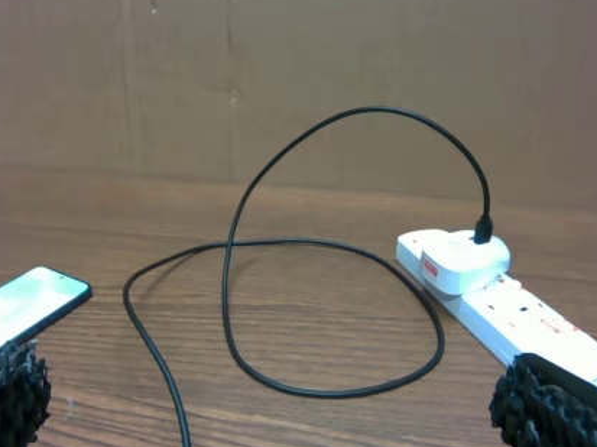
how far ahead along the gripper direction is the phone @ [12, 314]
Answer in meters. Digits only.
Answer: 0.237
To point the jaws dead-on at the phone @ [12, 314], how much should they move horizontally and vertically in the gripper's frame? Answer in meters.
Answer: left 0.223, then down 0.171
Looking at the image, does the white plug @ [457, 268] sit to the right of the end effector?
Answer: yes
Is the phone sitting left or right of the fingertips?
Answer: left
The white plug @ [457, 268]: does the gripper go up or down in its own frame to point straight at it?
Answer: down
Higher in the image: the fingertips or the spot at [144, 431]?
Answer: the fingertips
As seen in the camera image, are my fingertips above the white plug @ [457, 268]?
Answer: no
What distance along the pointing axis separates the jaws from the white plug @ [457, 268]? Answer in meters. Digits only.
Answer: 0.245
